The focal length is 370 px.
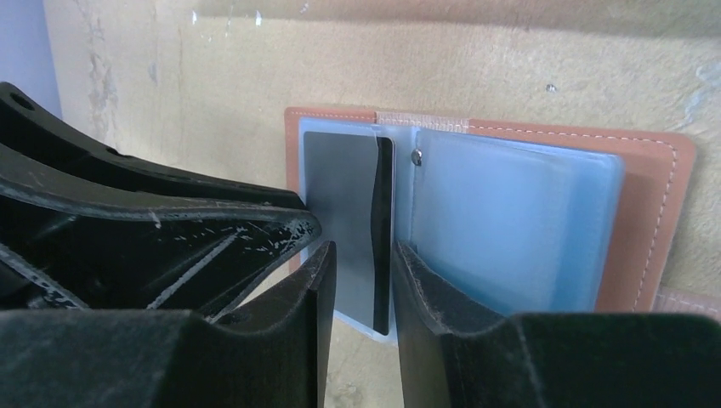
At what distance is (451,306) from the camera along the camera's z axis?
8.1 centimetres

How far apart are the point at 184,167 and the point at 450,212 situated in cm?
23.5

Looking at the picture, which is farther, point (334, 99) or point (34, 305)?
point (334, 99)

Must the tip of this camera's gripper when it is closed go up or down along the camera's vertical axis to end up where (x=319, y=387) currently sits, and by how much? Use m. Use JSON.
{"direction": "down", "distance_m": 0.032}

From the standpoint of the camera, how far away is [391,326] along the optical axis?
16.5 centimetres

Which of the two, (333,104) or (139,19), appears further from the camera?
(139,19)

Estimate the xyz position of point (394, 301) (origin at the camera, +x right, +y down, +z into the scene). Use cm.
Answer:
(1.1, 3.7, 15.2)

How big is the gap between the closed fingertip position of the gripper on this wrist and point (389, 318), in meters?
0.04

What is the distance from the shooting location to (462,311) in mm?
78

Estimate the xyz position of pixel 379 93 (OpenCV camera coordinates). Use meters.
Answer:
(0.005, -0.048, 0.151)

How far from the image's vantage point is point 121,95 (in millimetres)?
349

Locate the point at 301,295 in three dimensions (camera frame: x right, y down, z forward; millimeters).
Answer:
(-16, 20, 88)

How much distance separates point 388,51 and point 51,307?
143 mm

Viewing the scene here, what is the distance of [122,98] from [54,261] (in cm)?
30.0

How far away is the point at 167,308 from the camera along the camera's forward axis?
0.453 feet

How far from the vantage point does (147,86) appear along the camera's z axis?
0.30 meters

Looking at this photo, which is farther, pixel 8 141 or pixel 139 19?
pixel 139 19

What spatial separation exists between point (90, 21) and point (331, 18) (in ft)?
1.14

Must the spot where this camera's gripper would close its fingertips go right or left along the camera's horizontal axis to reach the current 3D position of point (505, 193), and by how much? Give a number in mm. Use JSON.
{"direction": "right", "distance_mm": 46}

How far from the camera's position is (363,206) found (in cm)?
15.7

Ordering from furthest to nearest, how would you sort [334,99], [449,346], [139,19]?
1. [139,19]
2. [334,99]
3. [449,346]

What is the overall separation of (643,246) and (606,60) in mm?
52

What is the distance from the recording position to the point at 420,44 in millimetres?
134

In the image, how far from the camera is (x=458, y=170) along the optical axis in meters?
0.13

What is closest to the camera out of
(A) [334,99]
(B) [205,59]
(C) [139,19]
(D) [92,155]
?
(D) [92,155]

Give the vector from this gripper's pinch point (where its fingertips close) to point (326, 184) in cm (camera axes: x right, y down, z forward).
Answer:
(-1.7, -2.7, 1.9)

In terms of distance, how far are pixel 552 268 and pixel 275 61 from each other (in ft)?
0.53
